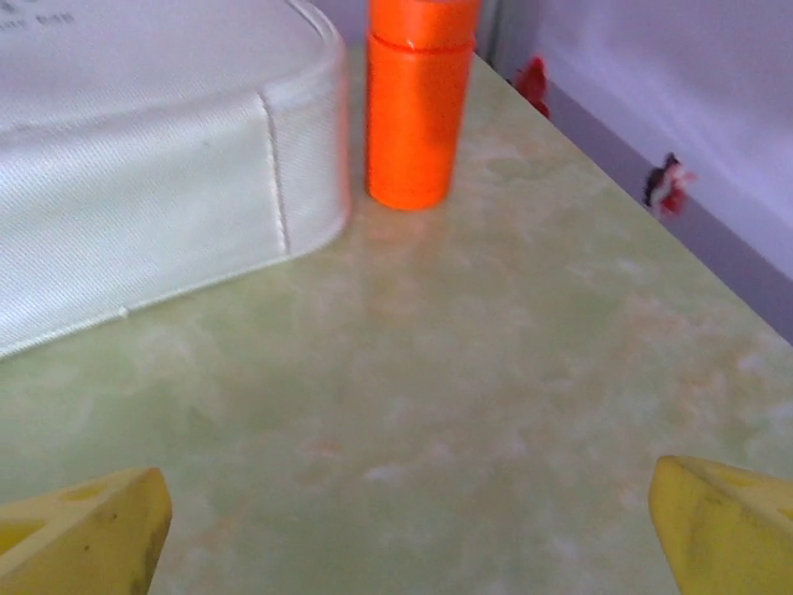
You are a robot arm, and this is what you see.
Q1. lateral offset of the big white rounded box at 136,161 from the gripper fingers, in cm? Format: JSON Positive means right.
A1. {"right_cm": -9.6}

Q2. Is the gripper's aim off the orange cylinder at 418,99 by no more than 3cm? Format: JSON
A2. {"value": false}

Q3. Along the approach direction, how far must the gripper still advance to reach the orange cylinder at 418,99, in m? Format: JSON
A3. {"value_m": 0.174}

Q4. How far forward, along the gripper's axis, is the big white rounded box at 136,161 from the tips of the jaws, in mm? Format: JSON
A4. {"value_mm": 107}

